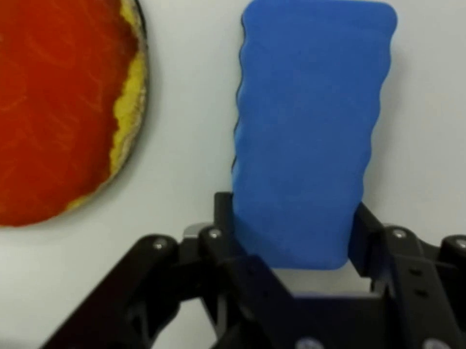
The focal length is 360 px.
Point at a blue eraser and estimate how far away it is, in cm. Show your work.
Location: (307, 130)
Edge pixels: (236, 128), (371, 138)
Apparent span = √((371 - 236)² + (138 - 128)²) = 135 px
Physical span ≈ 5.2 cm
Depth = focal length × physical span / apparent span = 360 × 5.2 / 135 = 13.9 cm
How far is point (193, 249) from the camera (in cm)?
12.3
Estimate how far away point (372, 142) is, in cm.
15.7
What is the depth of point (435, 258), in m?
0.119
